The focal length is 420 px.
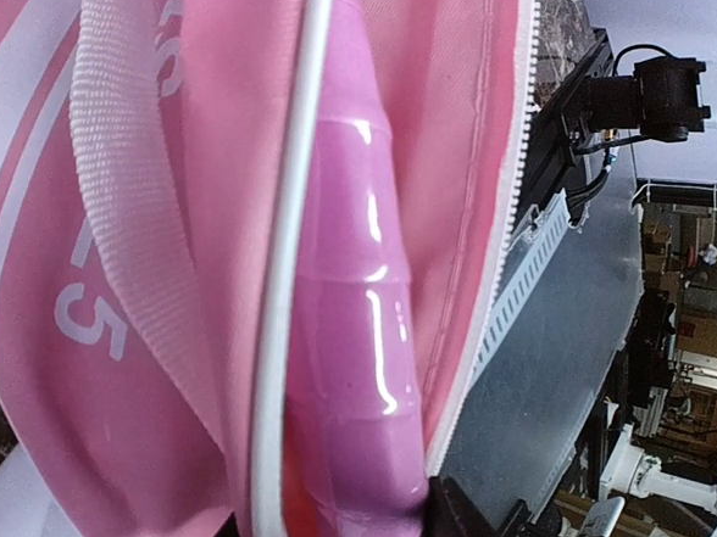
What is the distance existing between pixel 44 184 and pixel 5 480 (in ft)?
0.399

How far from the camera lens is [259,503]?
2.49 inches

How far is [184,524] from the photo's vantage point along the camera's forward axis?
0.444 feet

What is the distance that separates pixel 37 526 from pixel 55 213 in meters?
0.136

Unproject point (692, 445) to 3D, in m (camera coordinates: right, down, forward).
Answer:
(3.841, 1.984, 3.436)

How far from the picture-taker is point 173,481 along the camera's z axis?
13.9 cm

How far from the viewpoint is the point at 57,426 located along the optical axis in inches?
4.75

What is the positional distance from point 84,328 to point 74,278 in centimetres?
1.9

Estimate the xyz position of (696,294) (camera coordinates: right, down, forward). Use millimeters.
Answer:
(3577, 248, 3420)

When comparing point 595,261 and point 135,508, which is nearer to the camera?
point 135,508

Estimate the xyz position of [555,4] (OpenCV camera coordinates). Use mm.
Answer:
(224, -298, 372)

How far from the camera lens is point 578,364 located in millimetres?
500

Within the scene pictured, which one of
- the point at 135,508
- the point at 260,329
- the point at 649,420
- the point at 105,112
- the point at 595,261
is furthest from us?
the point at 649,420

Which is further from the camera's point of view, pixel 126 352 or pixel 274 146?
pixel 126 352

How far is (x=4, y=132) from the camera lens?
0.336ft

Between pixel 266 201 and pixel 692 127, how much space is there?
441mm

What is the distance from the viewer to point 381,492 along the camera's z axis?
6.9 centimetres

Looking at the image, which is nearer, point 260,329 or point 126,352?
point 260,329

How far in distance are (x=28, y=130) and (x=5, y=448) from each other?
0.404ft

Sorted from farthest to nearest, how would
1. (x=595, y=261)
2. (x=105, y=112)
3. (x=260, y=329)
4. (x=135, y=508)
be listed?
1. (x=595, y=261)
2. (x=135, y=508)
3. (x=105, y=112)
4. (x=260, y=329)

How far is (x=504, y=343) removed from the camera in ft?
1.116

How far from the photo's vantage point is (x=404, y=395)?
0.072 meters

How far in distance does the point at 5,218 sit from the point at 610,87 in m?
0.513
